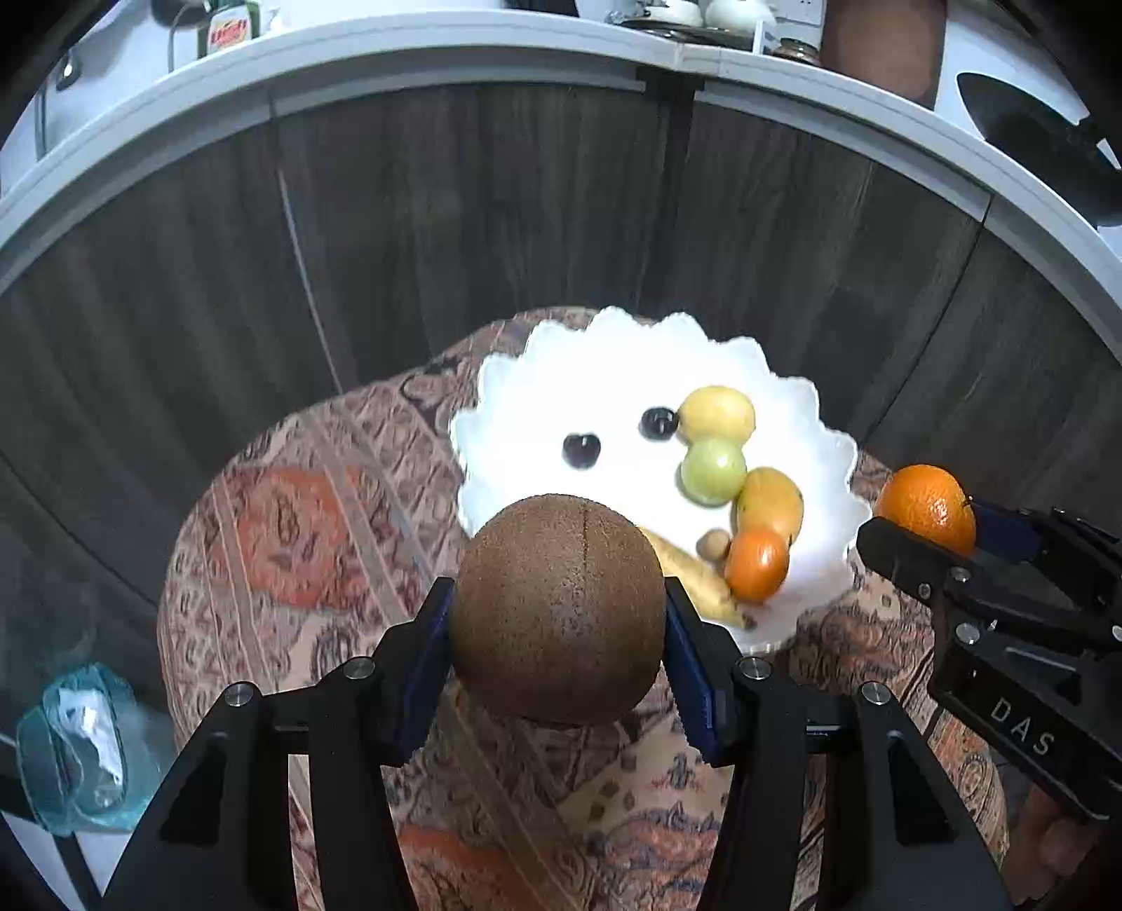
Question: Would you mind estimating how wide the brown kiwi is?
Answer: 1.9 inches

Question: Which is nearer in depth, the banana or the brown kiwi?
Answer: the brown kiwi

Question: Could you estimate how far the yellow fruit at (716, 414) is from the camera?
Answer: 11.8 inches

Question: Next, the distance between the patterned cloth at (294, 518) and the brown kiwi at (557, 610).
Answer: 10.8 inches

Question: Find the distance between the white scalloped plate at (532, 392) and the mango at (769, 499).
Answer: 7.4 inches

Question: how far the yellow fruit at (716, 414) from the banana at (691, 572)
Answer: 4.9 inches

